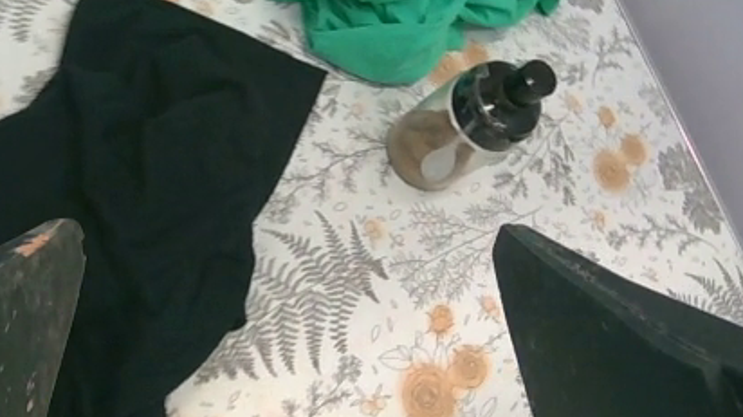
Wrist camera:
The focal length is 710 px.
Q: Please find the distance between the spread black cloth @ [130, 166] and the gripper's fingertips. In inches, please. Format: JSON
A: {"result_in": 10.8}
